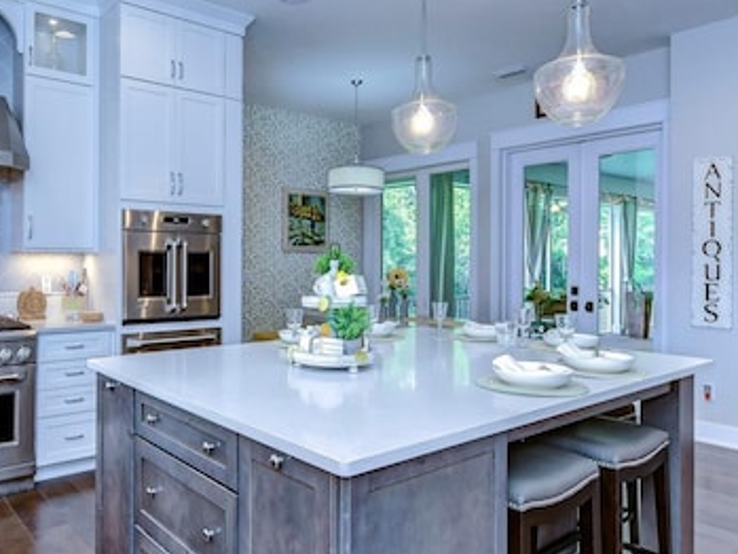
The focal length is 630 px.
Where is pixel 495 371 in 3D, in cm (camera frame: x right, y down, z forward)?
(39, 29, 212)

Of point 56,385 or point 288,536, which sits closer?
point 288,536

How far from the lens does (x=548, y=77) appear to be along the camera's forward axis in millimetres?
2725

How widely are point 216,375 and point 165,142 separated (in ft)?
7.12

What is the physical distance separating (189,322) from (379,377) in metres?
2.16

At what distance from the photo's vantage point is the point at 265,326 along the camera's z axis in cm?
663

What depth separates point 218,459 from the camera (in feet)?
5.66

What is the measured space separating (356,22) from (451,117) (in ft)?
4.64

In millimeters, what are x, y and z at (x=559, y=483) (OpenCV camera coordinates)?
(544, 599, 1995)

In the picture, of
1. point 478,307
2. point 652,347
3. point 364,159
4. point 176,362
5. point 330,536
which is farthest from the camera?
point 364,159

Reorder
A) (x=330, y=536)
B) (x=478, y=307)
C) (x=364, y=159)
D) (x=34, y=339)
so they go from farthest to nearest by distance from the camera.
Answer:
(x=364, y=159), (x=478, y=307), (x=34, y=339), (x=330, y=536)

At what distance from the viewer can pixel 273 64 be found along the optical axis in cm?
513

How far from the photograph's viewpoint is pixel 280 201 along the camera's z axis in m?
6.65

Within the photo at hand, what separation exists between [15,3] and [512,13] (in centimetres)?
313

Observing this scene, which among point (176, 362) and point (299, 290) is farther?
point (299, 290)

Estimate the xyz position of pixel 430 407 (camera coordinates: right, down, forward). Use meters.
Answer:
(0.16, 0.35, 1.79)

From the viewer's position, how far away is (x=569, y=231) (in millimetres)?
5512

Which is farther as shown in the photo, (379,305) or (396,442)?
(379,305)

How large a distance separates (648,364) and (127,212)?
9.28 ft

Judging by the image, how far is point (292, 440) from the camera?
144 centimetres

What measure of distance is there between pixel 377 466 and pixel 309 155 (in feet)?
19.3

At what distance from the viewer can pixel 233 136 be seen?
13.6ft

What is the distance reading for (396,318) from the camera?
3.60m
